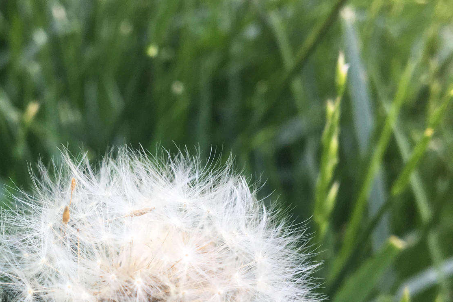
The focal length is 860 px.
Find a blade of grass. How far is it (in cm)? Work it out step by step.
Pixel: (364, 118)
Edges: (347, 6), (382, 242)
Size in the image = sqrt((382 - 347)**2 + (242 - 6)**2) = 239 px
True size ~ 4.7 cm
Depth = focal length * true size / size in the image = 860 * 4.7 / 239 = 16.9 cm
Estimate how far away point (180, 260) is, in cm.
10.9
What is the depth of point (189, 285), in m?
0.107
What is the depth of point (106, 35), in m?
0.206
